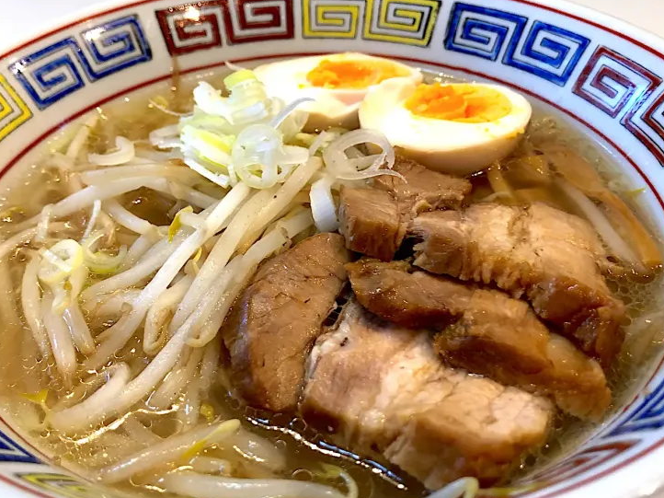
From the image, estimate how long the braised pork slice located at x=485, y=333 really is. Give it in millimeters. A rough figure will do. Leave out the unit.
62
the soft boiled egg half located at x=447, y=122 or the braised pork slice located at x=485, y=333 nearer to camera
braised pork slice
